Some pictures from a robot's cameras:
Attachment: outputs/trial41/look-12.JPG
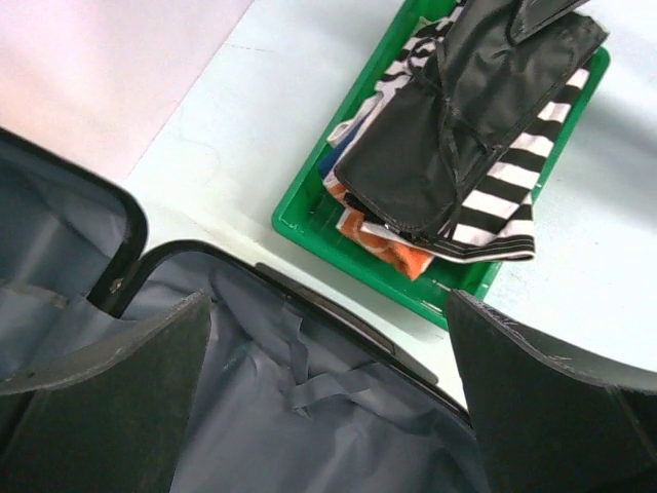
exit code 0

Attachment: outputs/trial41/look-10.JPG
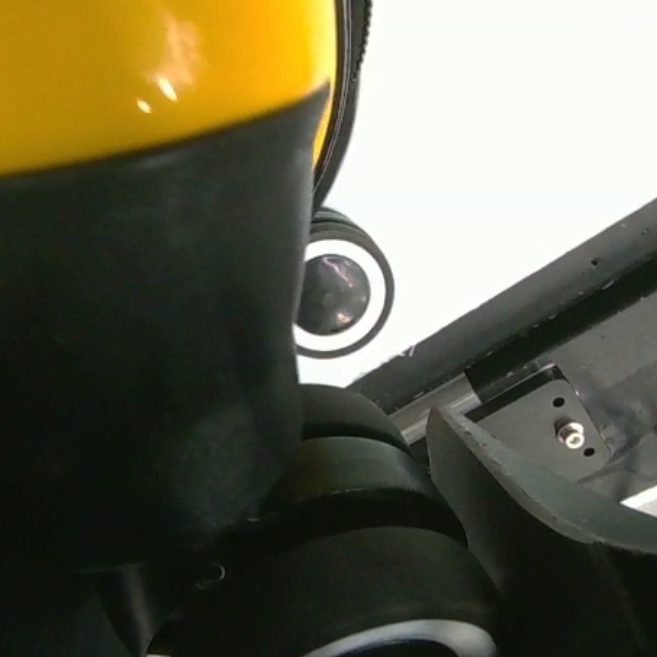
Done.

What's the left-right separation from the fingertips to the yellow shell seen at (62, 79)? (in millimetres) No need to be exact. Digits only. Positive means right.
-19
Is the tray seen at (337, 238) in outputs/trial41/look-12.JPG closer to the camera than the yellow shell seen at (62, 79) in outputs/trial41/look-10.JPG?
No.
